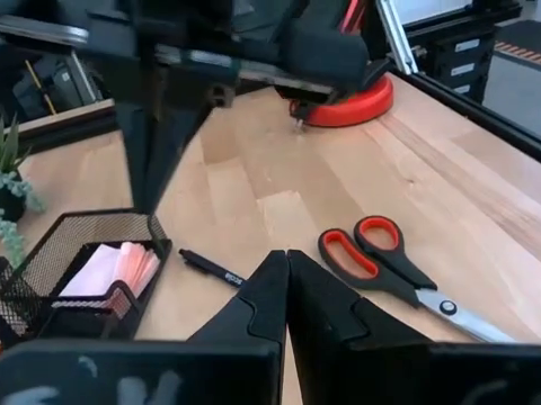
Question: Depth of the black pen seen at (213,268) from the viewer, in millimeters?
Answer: 322 millimeters

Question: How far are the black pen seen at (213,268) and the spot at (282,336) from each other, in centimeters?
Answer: 26.9 centimeters

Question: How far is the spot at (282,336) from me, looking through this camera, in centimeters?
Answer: 6.0 centimeters

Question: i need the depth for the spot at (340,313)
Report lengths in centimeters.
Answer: 6.8 centimeters

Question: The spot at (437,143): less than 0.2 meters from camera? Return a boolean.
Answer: false

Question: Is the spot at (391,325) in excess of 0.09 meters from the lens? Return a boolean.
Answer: false

